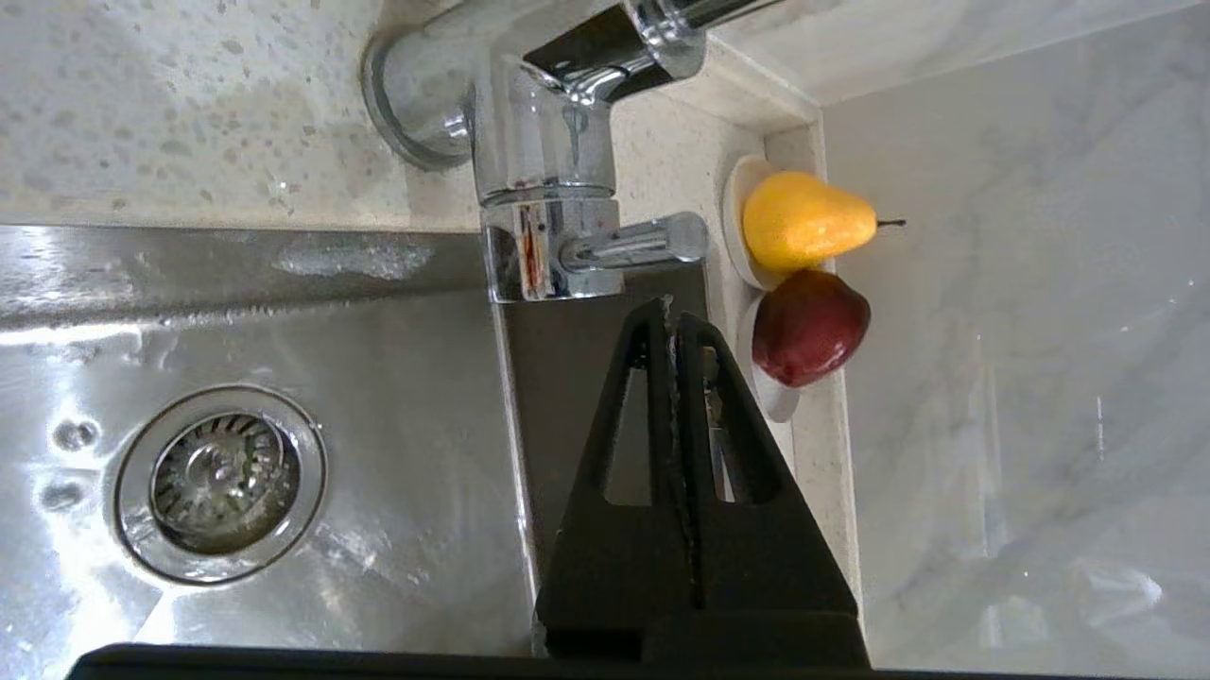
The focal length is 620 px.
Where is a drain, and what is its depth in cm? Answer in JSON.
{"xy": [220, 478], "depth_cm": 38.5}
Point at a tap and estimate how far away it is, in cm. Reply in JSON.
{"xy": [527, 78], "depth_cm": 20.7}
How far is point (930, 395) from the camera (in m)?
0.508
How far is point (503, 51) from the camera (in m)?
0.208
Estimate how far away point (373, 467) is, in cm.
47.4
